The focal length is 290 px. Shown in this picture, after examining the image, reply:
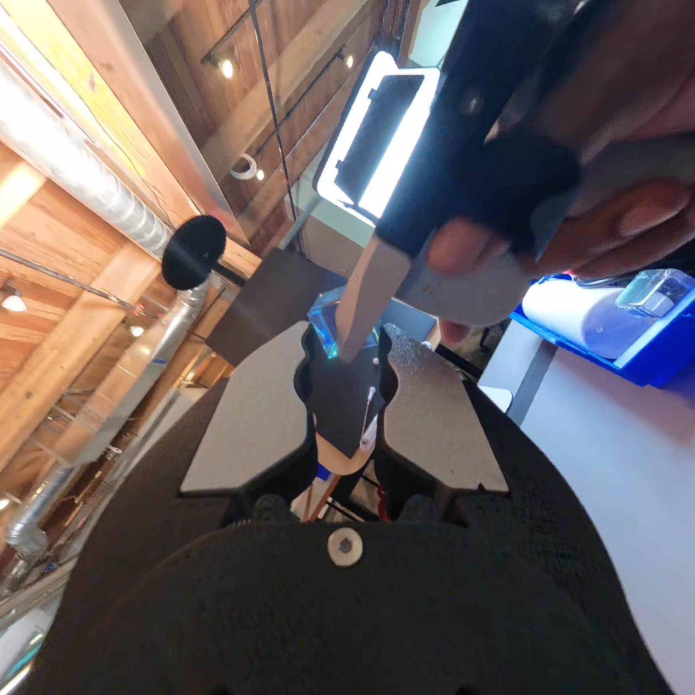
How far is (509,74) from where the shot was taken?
0.206 ft

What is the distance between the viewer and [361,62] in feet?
15.009

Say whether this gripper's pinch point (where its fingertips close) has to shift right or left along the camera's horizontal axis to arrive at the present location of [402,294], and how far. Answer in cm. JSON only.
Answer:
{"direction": "right", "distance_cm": 2.0}

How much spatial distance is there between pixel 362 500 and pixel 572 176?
3.675 m

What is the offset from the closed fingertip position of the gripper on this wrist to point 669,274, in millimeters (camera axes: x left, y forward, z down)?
(-274, 104, -53)

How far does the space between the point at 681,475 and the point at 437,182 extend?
30.1cm

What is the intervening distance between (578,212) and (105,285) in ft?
11.963

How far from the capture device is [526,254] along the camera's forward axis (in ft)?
0.290

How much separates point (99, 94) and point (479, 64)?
7.998ft

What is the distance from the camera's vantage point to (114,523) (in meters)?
0.056

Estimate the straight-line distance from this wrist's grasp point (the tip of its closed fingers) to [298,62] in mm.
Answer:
4440

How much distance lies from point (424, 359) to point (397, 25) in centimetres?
656.4

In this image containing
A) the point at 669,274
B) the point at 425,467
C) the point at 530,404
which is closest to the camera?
the point at 425,467

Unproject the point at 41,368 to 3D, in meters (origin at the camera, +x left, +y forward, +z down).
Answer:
(2.780, 2.651, 0.193)

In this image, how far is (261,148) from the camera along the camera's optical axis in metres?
3.796

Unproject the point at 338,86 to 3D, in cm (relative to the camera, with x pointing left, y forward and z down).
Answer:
(13.2, 451.1, -403.5)

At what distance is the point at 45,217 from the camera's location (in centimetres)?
218.1

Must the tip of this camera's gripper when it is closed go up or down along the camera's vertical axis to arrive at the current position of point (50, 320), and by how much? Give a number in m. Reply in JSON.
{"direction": "up", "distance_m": 0.237}

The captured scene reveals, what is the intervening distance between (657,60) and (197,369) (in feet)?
17.220

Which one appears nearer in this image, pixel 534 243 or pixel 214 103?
pixel 534 243

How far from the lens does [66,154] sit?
139.2 cm

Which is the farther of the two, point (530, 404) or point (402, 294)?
point (530, 404)

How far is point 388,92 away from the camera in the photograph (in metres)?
0.412

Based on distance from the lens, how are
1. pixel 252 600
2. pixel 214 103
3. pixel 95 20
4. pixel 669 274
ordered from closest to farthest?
pixel 252 600 → pixel 669 274 → pixel 95 20 → pixel 214 103

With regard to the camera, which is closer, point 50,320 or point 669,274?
point 669,274

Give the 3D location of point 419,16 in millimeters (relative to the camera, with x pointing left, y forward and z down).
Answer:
(-1080, 4381, -4979)

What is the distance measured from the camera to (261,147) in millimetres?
3805
